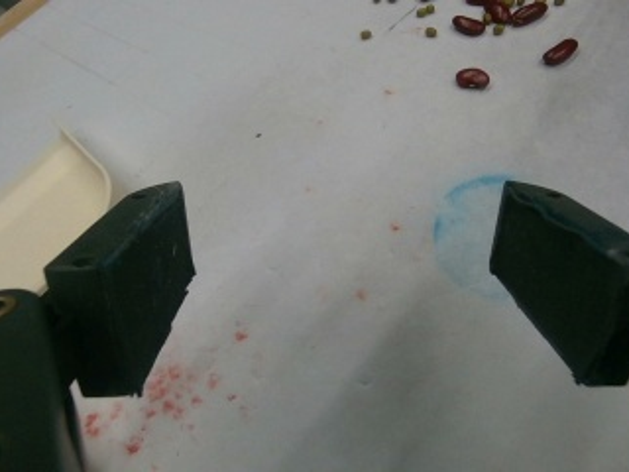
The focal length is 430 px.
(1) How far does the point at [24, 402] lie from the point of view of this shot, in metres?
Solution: ~0.053 m
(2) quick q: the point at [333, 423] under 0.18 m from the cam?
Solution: Yes
